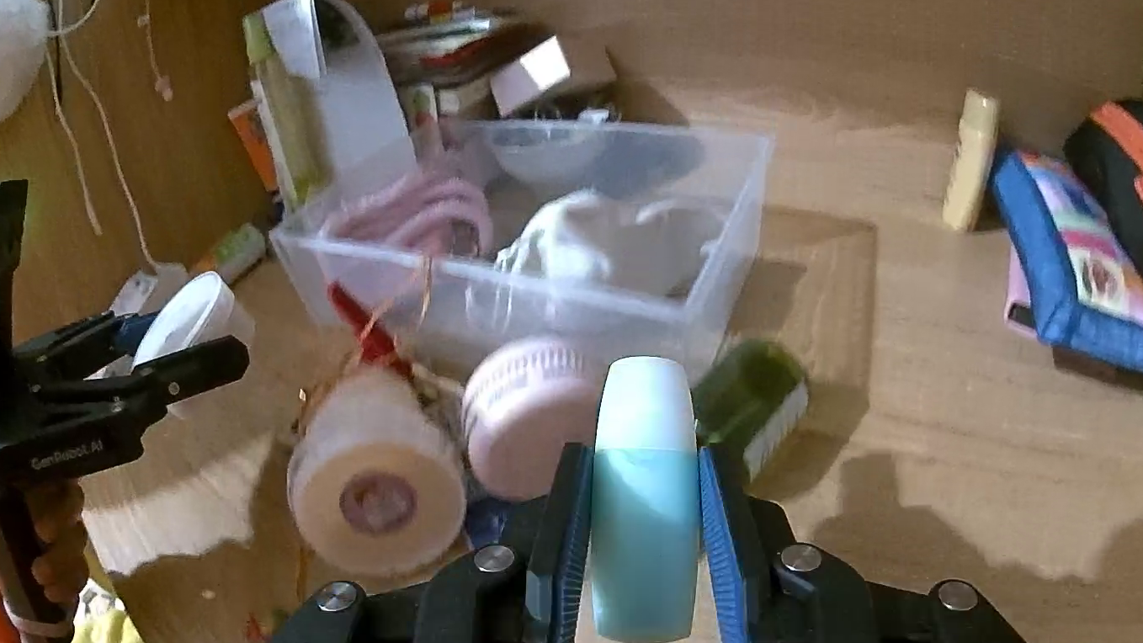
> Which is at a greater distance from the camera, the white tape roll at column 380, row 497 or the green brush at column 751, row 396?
The green brush.
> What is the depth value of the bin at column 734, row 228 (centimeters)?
20.5 cm.
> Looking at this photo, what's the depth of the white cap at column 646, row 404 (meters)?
0.122 m.
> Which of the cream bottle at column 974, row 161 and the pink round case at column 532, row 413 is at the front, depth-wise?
The pink round case.
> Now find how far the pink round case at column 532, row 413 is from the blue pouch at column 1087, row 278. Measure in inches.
10.2 in.
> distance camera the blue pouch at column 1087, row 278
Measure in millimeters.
184 mm.
